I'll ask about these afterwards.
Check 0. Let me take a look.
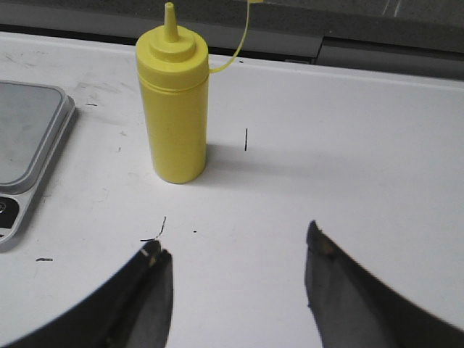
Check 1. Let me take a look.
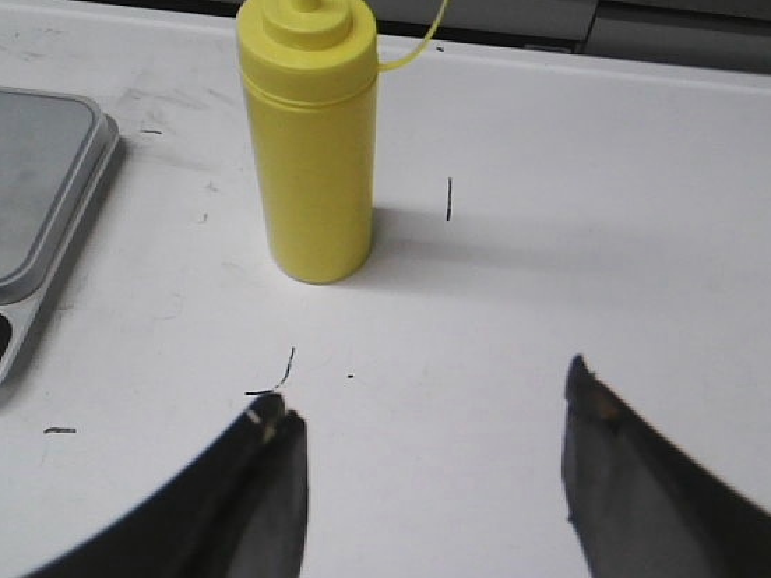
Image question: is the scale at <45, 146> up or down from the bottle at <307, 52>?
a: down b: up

a: down

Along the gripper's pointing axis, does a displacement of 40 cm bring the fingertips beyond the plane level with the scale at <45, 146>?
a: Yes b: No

a: Yes

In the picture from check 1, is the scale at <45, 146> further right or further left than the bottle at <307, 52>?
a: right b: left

b: left

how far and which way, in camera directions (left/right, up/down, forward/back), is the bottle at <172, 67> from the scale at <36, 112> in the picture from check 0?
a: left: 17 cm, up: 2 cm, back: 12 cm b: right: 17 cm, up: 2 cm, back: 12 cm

b: right: 17 cm, up: 2 cm, back: 12 cm

